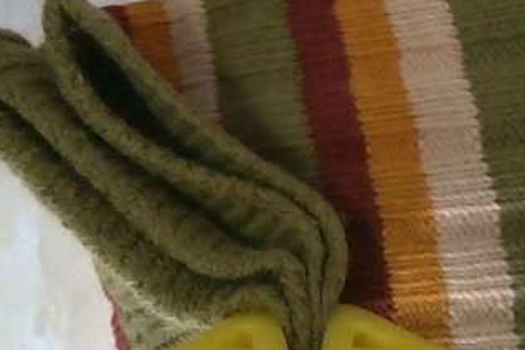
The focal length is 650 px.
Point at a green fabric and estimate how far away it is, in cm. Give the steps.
Pixel: (213, 233)
Edges: (88, 247), (198, 117)
Size in the image = sqrt((198 - 88)^2 + (247 - 117)^2) = 170 px
Physical size ≈ 2.6 cm
Distance = focal length * physical size / size in the image = 650 * 2.6 / 170 = 9.9 cm
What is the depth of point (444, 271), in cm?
10.1
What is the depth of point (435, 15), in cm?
11.0
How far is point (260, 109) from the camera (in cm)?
11.7
